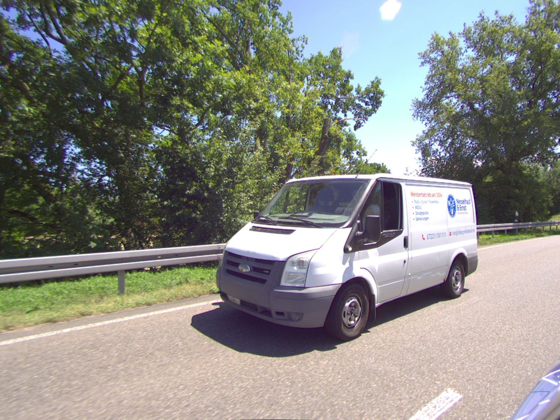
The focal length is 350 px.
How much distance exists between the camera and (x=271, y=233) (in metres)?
4.77

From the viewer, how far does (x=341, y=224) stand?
14.0ft

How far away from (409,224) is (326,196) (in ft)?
5.76

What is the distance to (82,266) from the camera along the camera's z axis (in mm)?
5366

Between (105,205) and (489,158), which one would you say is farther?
(489,158)

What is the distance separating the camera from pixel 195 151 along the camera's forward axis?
10358 millimetres

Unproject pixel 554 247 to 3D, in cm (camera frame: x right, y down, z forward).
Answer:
(1004, 133, 1290)

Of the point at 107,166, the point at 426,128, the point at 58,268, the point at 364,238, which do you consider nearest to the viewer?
the point at 364,238

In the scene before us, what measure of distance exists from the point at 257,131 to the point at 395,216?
617cm

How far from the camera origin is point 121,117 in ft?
27.2

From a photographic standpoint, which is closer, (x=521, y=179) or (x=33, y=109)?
(x=33, y=109)

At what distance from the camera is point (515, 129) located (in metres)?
26.3

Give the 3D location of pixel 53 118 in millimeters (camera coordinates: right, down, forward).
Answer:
(-5294, -2054, 8025)

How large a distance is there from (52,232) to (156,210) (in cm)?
281

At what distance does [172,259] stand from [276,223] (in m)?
2.44

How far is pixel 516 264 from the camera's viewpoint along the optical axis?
9218 mm

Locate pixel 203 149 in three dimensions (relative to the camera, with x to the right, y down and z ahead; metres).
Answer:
(-2.30, -1.75, 10.40)

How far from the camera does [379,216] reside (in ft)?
16.8

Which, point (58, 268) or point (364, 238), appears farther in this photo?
point (58, 268)

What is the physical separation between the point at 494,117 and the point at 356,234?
27044 millimetres

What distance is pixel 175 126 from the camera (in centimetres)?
1031

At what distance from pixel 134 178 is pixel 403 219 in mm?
9245

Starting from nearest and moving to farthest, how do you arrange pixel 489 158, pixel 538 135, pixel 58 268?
pixel 58 268 < pixel 538 135 < pixel 489 158
